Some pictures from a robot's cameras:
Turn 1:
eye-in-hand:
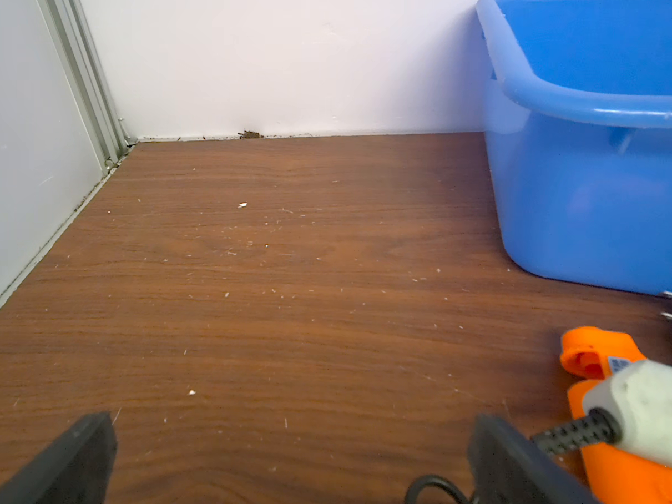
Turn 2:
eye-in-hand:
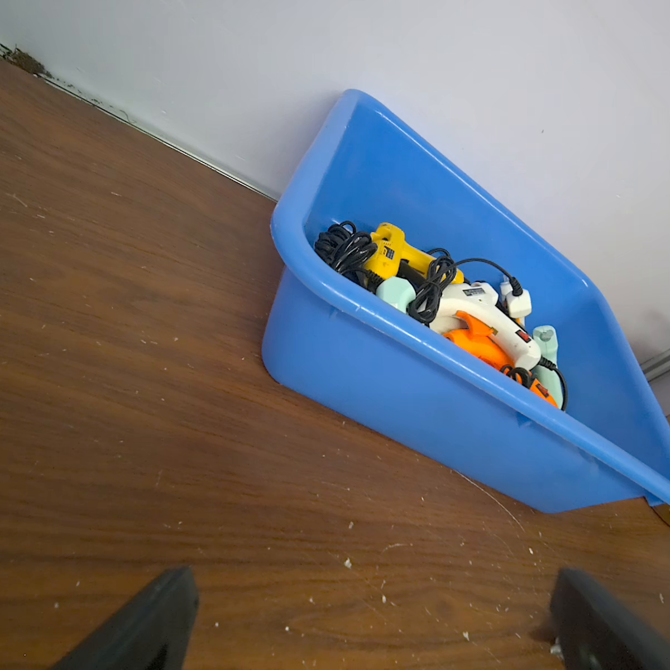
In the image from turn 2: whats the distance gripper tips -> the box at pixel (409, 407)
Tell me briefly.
Approximately 18.5 cm.
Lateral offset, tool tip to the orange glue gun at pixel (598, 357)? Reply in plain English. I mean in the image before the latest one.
16.1 cm to the right to line up with the orange glue gun at pixel (598, 357).
